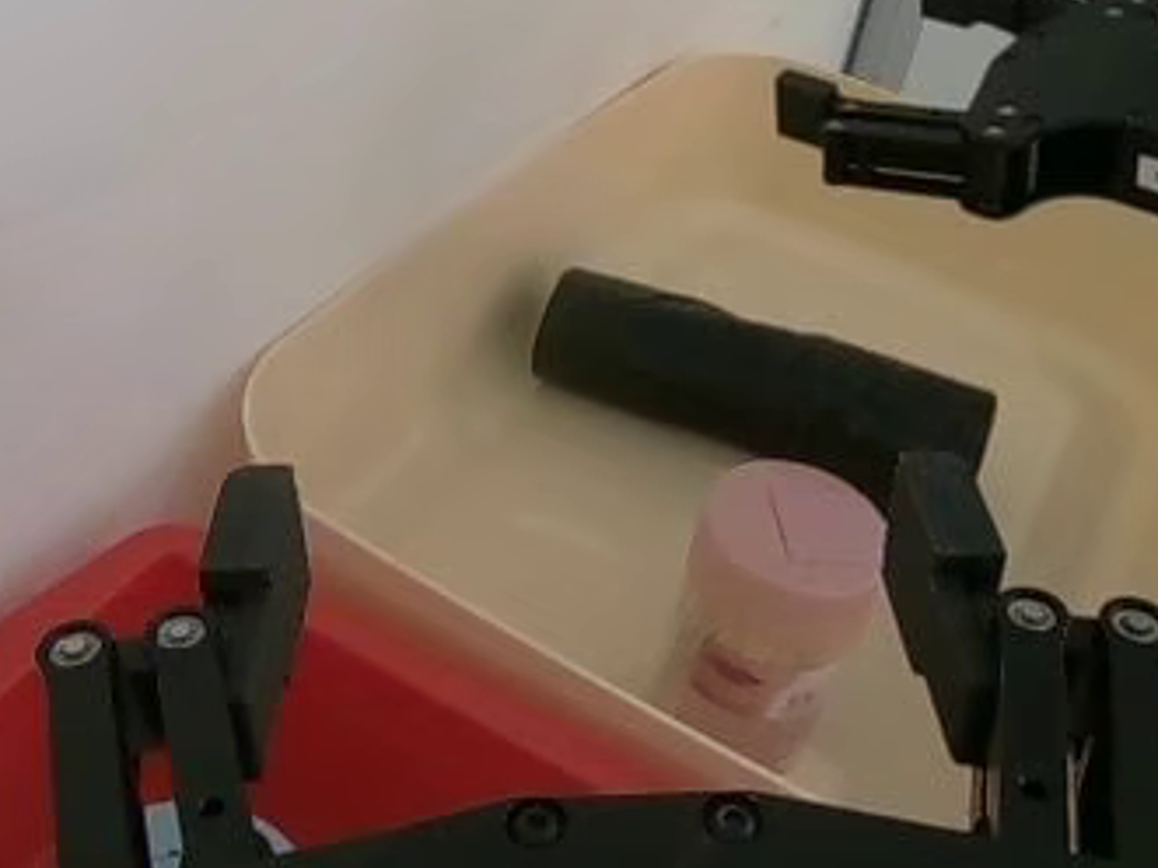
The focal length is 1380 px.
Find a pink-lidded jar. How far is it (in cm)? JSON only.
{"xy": [785, 558], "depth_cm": 36.1}
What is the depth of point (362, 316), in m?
0.436
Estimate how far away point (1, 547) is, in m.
0.316
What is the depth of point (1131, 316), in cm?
61.1
